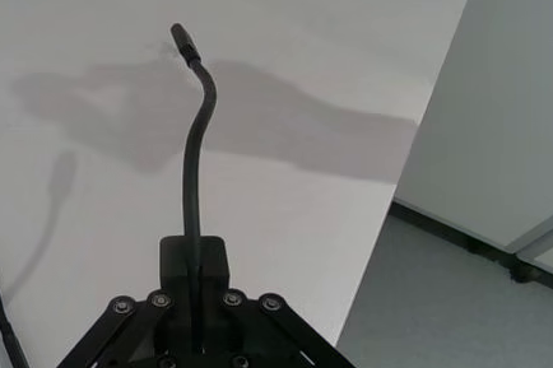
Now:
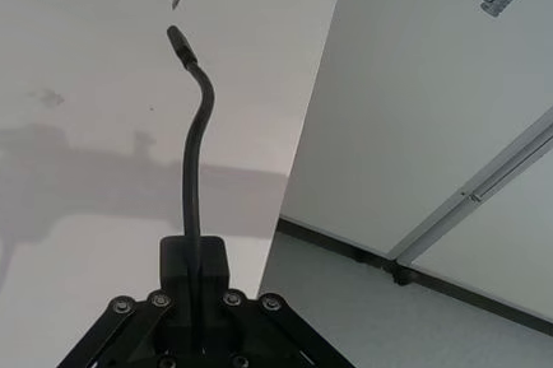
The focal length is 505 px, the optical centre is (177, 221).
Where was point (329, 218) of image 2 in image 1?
[443, 202]
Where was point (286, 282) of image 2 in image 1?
[388, 267]
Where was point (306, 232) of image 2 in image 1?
[414, 215]
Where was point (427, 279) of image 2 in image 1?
[550, 278]
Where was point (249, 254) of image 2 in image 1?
[361, 222]
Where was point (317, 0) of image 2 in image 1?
out of view
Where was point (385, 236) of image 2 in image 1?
[507, 226]
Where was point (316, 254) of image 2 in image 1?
[424, 239]
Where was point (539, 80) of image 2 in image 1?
out of view
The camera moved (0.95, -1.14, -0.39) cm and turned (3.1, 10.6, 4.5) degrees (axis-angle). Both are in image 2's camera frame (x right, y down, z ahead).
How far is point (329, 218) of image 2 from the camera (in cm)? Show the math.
In image 1: (443, 202)
Lens distortion: small
With the camera's turn undone = (443, 202) rotated by (-3.1, -10.6, -4.5) degrees = (332, 214)
Shift in y = 214 - 218 = -4 px, too small to triangulate
Depth by eye: about 135.8 cm
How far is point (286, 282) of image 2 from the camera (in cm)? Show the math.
In image 1: (388, 267)
Lens distortion: small
With the camera's turn undone = (388, 267) rotated by (-3.1, -10.6, -4.5) degrees = (290, 279)
Shift in x = 290 - 286 = 4 px, too small to triangulate
Depth by eye: about 139.0 cm
